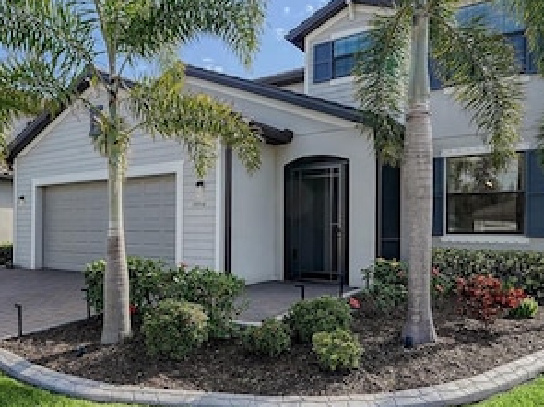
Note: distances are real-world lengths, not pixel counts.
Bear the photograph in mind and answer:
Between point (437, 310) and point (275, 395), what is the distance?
4.72 metres

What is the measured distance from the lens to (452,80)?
867cm

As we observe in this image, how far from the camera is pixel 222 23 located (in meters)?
6.97

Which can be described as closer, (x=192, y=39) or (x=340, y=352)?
(x=340, y=352)

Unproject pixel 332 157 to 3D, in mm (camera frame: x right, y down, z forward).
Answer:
(1305, -1006, 11538)

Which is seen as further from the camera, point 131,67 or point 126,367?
point 131,67

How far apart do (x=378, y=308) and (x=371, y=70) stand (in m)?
3.97

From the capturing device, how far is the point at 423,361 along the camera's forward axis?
5891mm

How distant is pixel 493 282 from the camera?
735cm

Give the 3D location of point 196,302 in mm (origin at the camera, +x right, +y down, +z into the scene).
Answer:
(-1067, 1387, 6753)

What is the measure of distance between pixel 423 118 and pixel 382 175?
4454mm

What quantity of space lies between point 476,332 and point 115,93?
600 cm

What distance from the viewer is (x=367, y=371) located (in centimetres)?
556

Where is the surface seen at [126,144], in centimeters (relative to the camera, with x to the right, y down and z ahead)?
(-202, -80, 671)

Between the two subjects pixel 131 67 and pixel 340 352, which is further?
pixel 131 67

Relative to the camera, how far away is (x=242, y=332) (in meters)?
6.43

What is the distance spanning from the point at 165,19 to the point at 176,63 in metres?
0.65

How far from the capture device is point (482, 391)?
5.12m

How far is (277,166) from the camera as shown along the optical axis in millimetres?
12240

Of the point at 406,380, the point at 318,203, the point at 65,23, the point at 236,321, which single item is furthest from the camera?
the point at 318,203

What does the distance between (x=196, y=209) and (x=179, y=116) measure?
15.6 feet

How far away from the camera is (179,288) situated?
6.92m

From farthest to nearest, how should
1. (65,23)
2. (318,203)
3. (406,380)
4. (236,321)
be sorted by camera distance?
(318,203)
(236,321)
(65,23)
(406,380)
